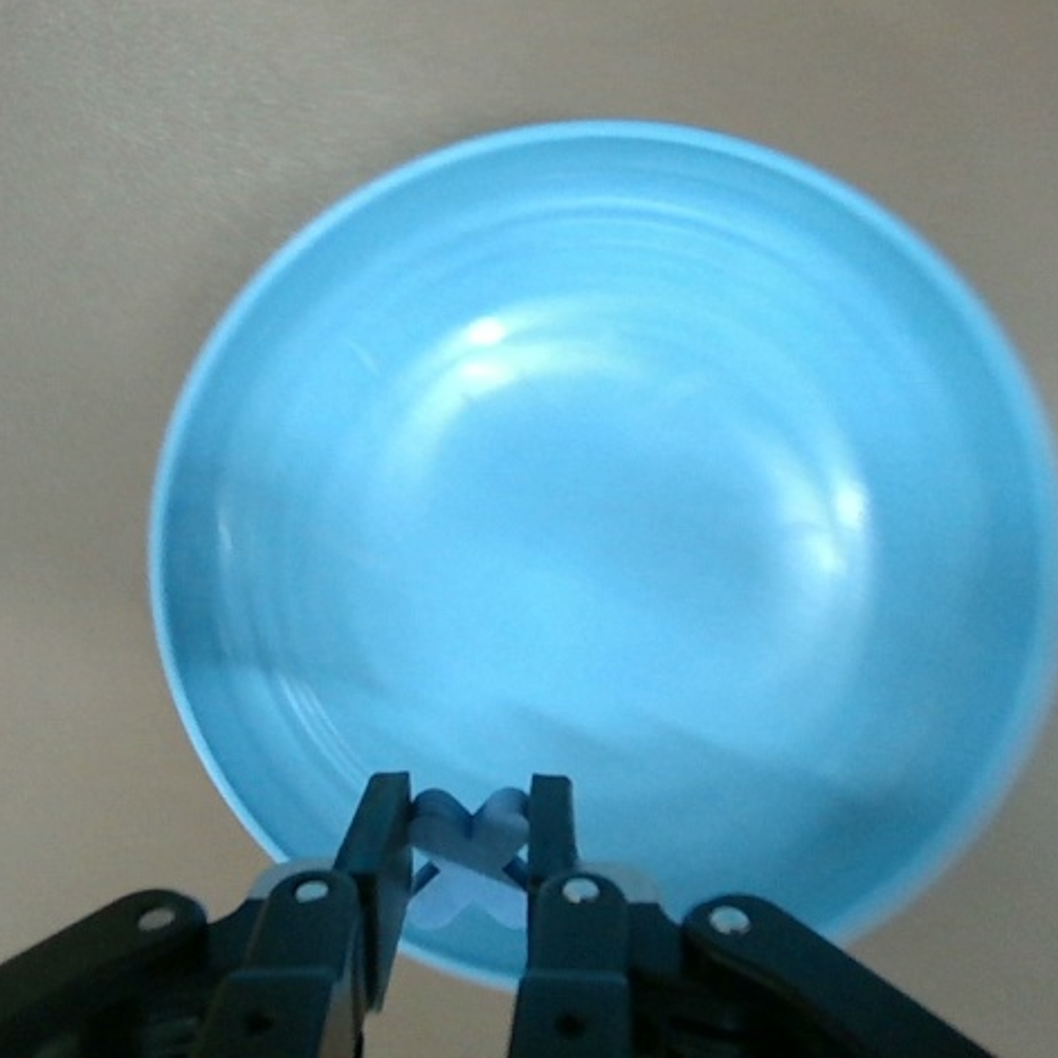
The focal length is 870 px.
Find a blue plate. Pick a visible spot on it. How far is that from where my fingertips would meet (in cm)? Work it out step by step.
Where the fingertips would meet: at (466, 857), depth ~ 16.4 cm
Blue plate: at (605, 544), depth ~ 21.1 cm
Ahead = object depth - fingertip depth = 21.1 - 16.4 = 4.7 cm
Right of the fingertips ~ 3.1 cm
Down from the fingertips ~ -5.8 cm
Distance = sqrt(ahead**2 + right**2 + down**2) = sqrt(4.7**2 + 3.1**2 + (-5.8)**2) = 8.1 cm
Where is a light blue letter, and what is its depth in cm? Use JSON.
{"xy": [468, 834], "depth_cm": 15.1}
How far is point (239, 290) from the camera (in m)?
0.207
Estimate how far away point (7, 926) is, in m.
0.250
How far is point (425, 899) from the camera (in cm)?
15.3
